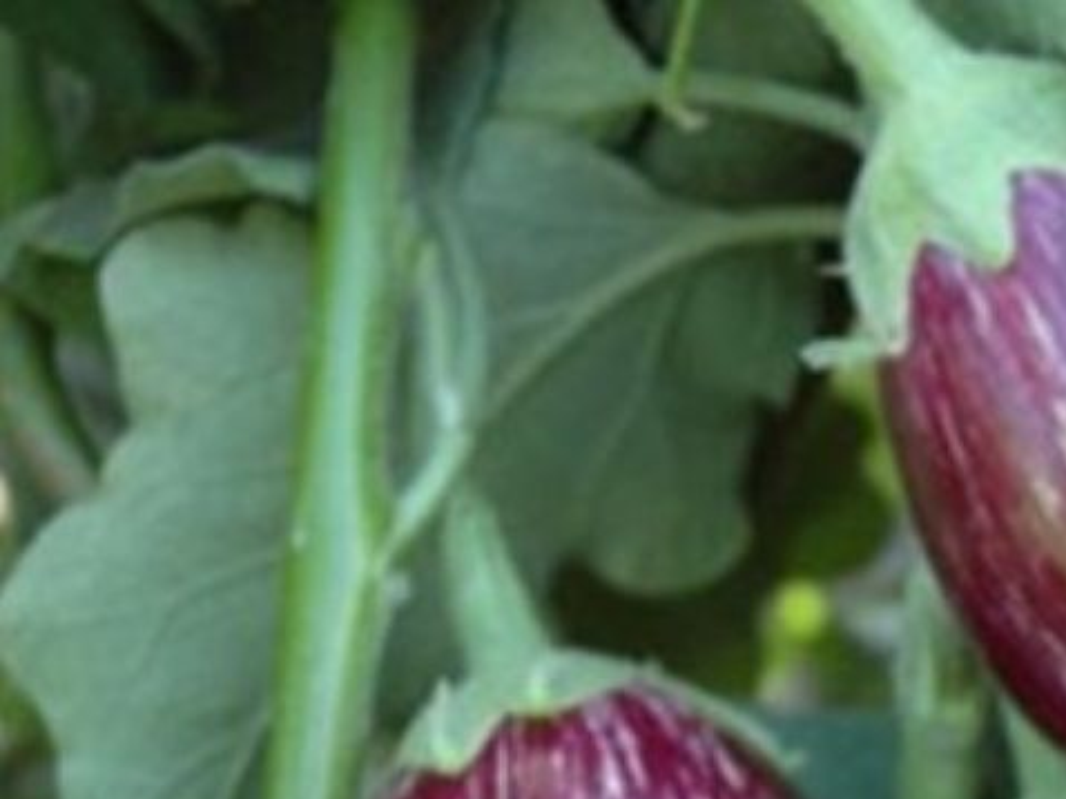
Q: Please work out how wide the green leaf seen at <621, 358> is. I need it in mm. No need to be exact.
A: I'd estimate 59 millimeters.
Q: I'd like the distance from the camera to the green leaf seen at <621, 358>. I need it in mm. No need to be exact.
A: Depth: 1143 millimeters.
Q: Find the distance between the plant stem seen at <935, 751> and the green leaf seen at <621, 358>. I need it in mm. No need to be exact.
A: The distance is about 125 millimeters.
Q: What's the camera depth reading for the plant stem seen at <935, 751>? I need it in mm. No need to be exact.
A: Maybe 1039 millimeters.
